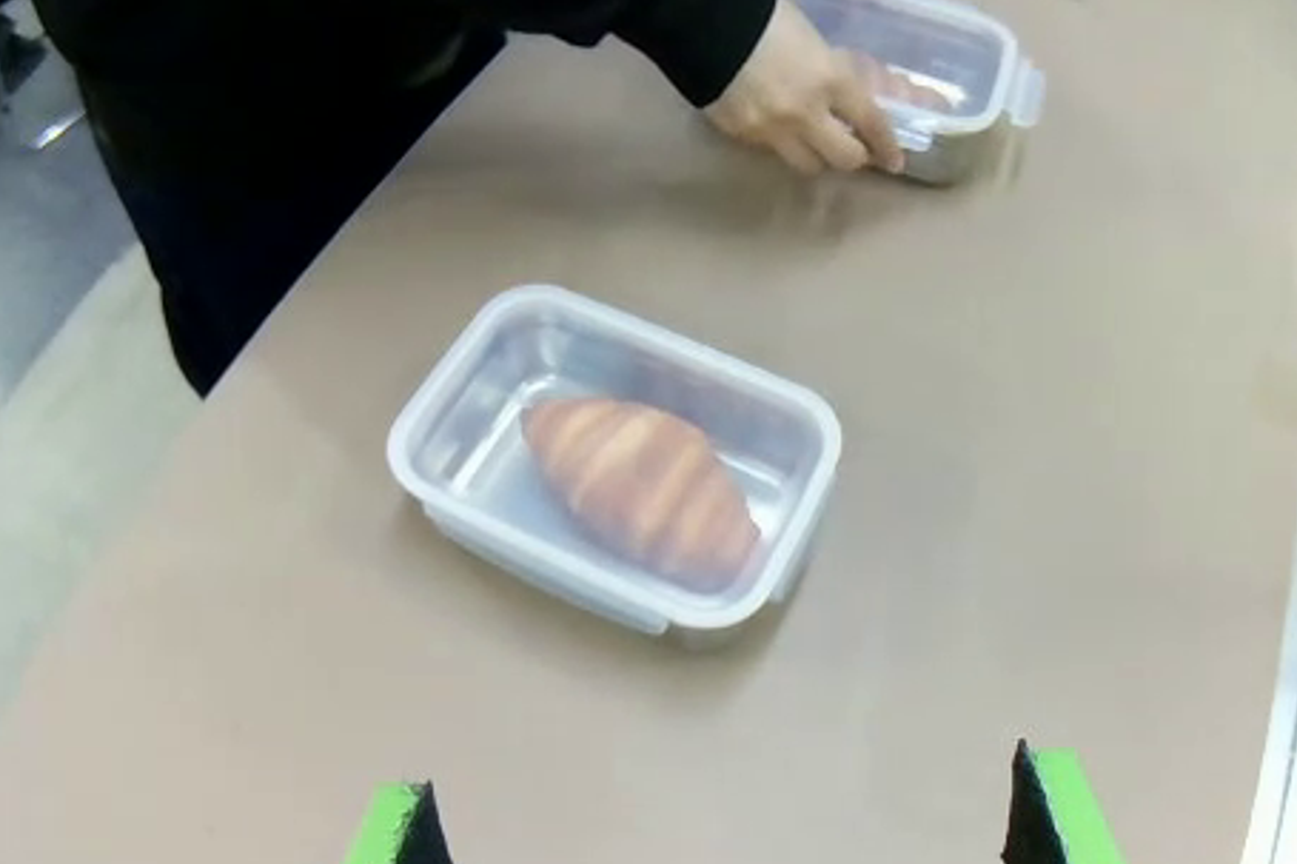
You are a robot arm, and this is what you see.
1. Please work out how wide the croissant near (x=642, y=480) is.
Probably around 71 mm.
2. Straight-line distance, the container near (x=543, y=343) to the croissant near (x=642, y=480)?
Roughly 113 mm in a straight line.
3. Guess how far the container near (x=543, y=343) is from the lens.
Looks like 535 mm.
